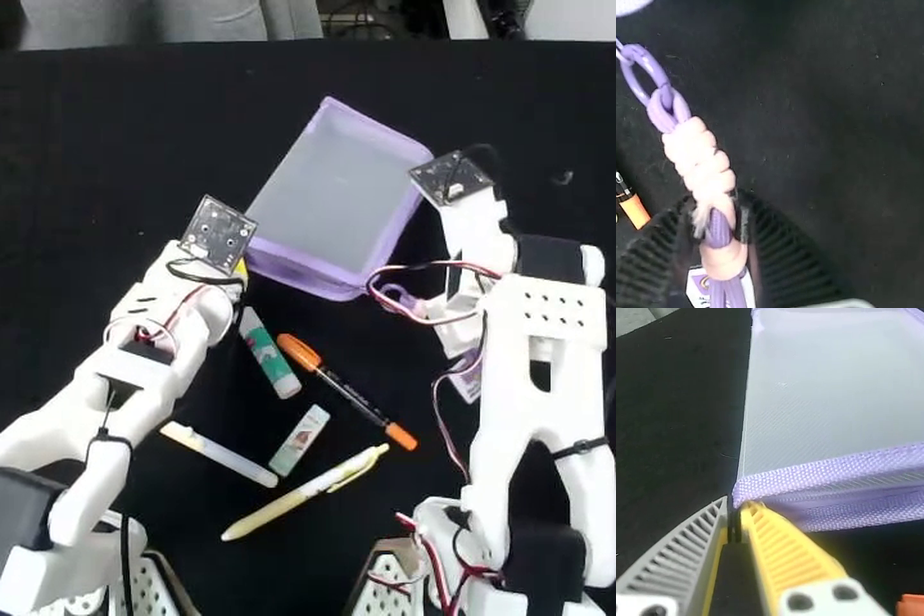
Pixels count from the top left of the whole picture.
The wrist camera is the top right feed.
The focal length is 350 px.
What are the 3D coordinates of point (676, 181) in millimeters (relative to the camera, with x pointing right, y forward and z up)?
(-55, 204, -16)

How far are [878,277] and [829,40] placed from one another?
160mm

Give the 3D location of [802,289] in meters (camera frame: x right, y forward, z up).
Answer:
(0.008, 0.087, -0.033)

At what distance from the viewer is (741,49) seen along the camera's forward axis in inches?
7.33

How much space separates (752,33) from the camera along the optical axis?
0.605 ft

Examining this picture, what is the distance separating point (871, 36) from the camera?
0.636 feet

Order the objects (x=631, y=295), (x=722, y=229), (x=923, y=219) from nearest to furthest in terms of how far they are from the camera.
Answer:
(x=631, y=295) < (x=722, y=229) < (x=923, y=219)

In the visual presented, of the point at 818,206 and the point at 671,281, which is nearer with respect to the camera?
the point at 671,281

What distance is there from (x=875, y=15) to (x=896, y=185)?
0.331 feet

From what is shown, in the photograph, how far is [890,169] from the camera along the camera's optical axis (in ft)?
0.73

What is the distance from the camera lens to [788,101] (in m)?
0.20

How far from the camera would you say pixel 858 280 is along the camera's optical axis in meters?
0.24

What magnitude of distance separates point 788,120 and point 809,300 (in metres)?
0.13

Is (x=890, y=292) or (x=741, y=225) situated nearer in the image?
(x=741, y=225)

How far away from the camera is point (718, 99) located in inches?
7.59

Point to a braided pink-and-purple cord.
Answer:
(701, 161)

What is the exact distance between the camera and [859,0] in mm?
187

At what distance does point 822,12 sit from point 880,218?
0.13 m
